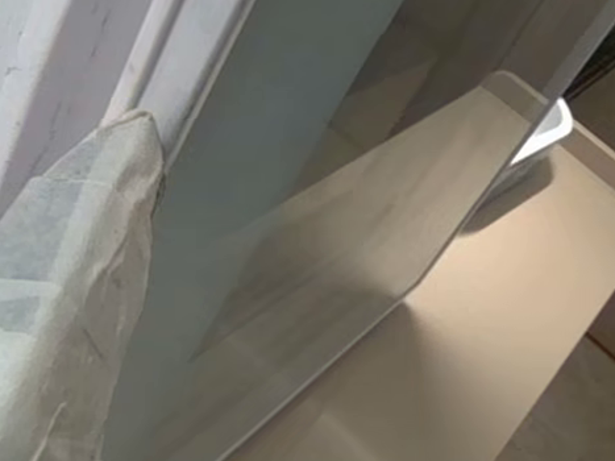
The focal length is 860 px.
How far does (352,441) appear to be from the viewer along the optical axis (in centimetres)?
46.8

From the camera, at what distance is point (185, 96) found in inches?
5.11

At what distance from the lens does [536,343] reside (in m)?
0.612

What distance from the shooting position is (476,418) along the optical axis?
526mm

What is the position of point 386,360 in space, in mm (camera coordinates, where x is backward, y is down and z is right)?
(-529, 78, 50)

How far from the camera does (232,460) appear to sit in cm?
42.6

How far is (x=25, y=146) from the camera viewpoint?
0.469 ft

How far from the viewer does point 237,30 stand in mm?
126

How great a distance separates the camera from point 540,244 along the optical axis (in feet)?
2.381

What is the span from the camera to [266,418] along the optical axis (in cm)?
41.1
